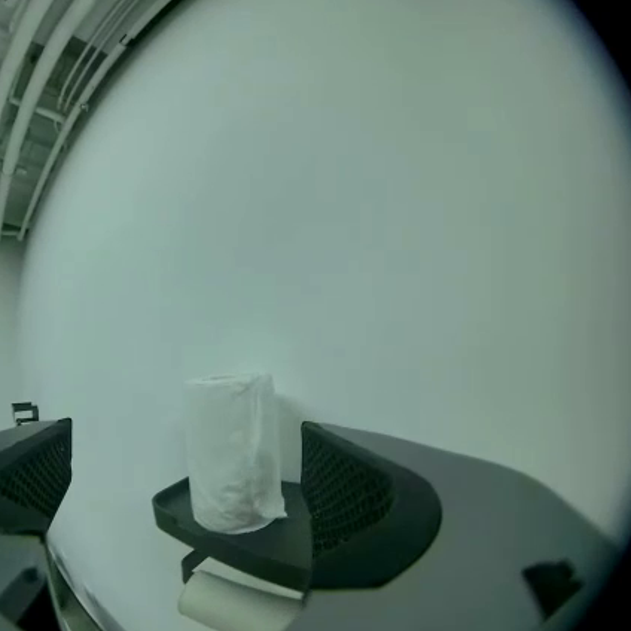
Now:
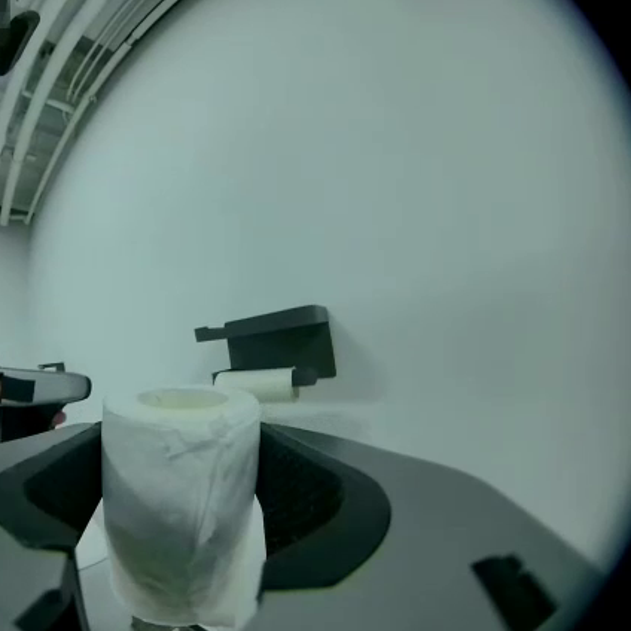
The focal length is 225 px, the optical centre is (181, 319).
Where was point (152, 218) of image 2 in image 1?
[124, 251]
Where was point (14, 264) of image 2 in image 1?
[5, 281]
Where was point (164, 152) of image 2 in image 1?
[145, 160]
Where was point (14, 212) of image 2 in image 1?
[6, 227]
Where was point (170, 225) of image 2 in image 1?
[143, 266]
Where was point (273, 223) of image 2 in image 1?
[313, 287]
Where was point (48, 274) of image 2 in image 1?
[31, 299]
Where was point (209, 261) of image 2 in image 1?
[194, 335]
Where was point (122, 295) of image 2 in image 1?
[88, 351]
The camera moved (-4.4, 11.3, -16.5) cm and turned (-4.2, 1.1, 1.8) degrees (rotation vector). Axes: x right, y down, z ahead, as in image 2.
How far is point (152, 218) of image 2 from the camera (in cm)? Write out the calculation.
Match in image 1: (124, 251)
Lens distortion: small
Corrected for the turn = (124, 251) rotated by (4.2, -1.1, -1.8) degrees = (115, 234)
Parallax in x = 115 - 152 = -37 px
Pixels from centre = 115 - 181 = -66 px
Depth = (focal length * move right - pixels from centre * move ahead) / parallax = (225 * (-4.4) - (-66) * (-16.5)) / (-37) = (-990 - 1089) / (-37) = -2079 / (-37) = 56.2 cm
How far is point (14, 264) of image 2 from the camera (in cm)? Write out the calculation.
Match in image 1: (5, 281)
Lens distortion: too large to triangulate
Estimated depth ≈ 176.0 cm
